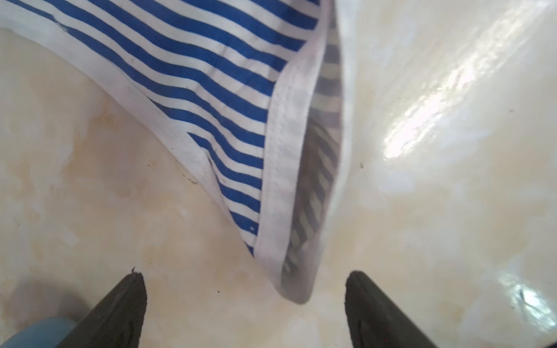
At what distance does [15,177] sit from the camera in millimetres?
147

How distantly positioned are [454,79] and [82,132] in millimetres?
169

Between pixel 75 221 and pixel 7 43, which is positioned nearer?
pixel 7 43

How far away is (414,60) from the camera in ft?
0.331

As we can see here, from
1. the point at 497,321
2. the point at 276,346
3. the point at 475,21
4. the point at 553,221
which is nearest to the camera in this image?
the point at 475,21

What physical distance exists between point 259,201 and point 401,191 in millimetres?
60

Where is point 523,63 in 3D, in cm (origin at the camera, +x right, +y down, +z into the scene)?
(8.0, -3.5, 9.8)

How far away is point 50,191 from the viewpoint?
148mm

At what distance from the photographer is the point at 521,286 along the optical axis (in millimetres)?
132

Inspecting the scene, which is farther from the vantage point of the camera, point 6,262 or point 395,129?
point 6,262

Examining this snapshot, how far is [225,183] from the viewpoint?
12.5 centimetres

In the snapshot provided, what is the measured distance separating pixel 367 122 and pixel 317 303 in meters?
0.091

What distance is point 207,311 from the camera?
165 mm

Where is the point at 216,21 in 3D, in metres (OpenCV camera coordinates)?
(-0.025, -0.056, 0.098)

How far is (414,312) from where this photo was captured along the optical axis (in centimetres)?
14.4

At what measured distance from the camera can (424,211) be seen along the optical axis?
123 mm

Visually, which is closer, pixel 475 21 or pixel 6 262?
pixel 475 21

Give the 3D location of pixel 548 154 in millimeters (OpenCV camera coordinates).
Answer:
(93, -8, 109)

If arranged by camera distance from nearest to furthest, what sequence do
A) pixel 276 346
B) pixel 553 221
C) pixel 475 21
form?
pixel 475 21, pixel 553 221, pixel 276 346

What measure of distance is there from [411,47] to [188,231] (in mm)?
127

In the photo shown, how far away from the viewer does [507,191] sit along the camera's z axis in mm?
116

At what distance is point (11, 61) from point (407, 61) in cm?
18.7

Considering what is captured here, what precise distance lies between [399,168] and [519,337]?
99 mm
